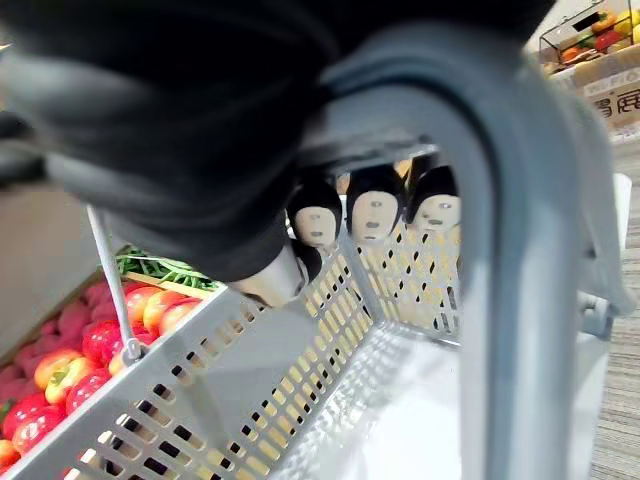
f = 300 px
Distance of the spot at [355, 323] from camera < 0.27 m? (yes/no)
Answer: No
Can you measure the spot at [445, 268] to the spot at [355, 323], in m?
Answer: 0.127
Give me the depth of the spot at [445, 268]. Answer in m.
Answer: 0.288
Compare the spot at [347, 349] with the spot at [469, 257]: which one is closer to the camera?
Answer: spot at [469, 257]
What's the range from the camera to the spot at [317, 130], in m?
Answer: 0.065
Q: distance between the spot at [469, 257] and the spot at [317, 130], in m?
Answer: 0.042
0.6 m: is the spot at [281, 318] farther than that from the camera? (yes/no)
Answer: No
